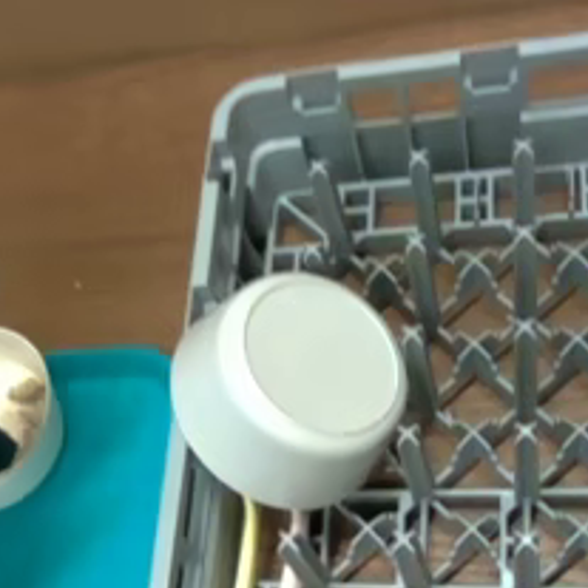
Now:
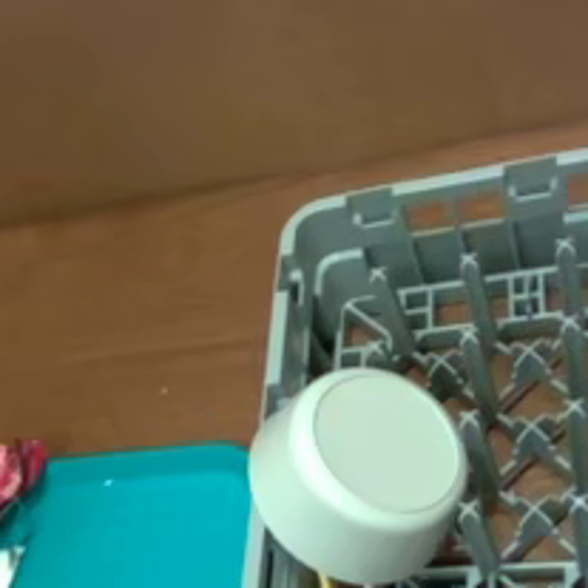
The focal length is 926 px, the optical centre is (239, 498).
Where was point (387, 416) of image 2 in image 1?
[324, 329]
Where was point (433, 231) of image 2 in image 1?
[379, 122]
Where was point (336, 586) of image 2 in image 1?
[261, 508]
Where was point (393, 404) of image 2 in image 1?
[330, 317]
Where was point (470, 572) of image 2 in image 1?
[402, 496]
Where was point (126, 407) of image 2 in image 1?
[37, 302]
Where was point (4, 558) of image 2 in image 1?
out of view
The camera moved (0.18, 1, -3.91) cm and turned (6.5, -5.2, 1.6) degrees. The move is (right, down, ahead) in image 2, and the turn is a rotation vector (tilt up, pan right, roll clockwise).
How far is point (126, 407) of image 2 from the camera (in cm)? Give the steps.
Match in image 1: (37, 302)
Lens distortion: small
Corrected for the turn = (37, 302) rotated by (-6.5, 5.2, -1.6) degrees = (123, 416)
Shift in y = 416 - 407 = 9 px, too small to triangulate
Estimated depth ≈ 69.3 cm
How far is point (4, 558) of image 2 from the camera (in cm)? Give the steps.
Match in image 1: out of view, so can't triangulate
Estimated depth ≈ 65.4 cm
